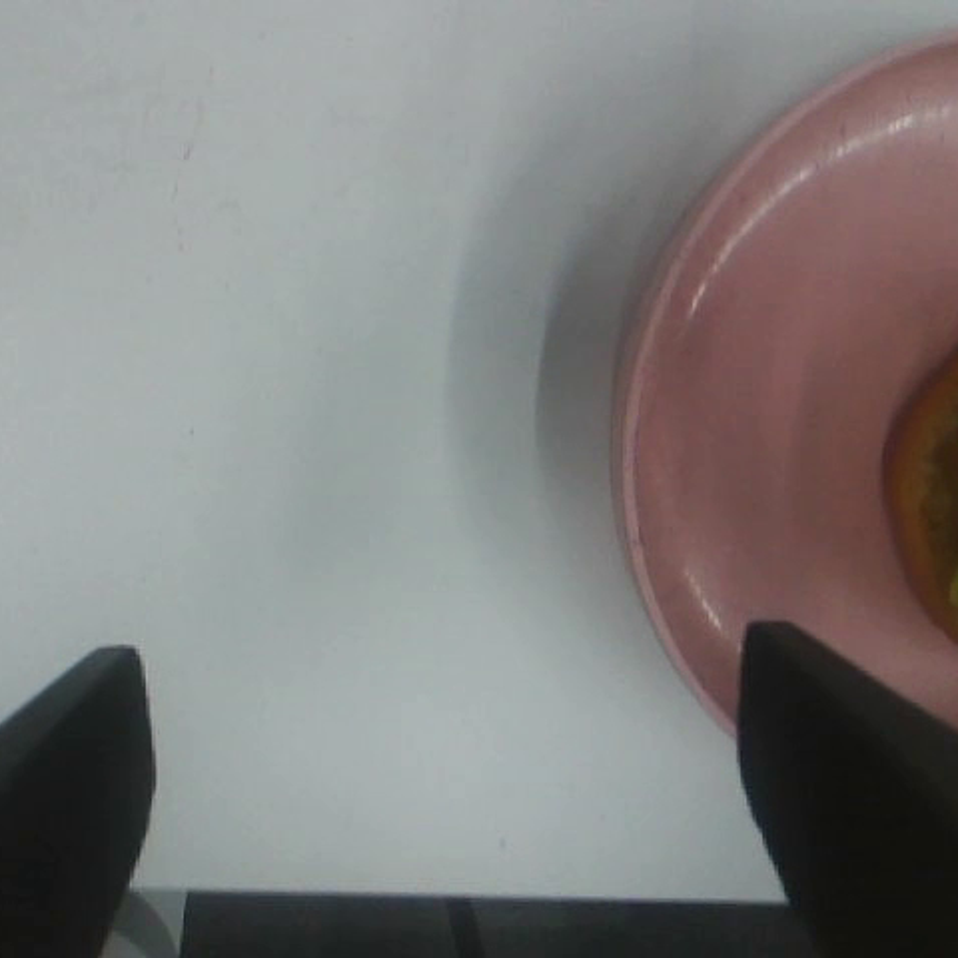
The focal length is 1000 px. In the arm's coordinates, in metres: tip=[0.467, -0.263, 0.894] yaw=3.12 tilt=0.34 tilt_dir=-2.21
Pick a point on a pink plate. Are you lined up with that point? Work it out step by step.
Pink plate: at (901, 210)
Spot straight below the gripper: (311, 519)
Error right in the image ≈ 0.154 m
Error up in the image ≈ 0.081 m
Image right, in the arm's axes = (cos(yaw), sin(yaw)) = (cos(3.12), sin(3.12)) = (-1.000, 0.022)
Image up, in the arm's axes = (-sin(yaw), cos(yaw)) = (-0.022, -1.000)
Move = error right · image right + error up · image up = 0.154 · (-1.000, 0.022) + 0.081 · (-0.022, -1.000) = (-0.156, -0.078) m
Goal = tip + move = (0.467, -0.263) + (-0.156, -0.078) = (0.311, -0.341) m
Distance to move = √((-0.156)² + (-0.078)²) = 0.174 m
Lined up (within 0.02 m)? 0.174 ≥ 0.02, so no
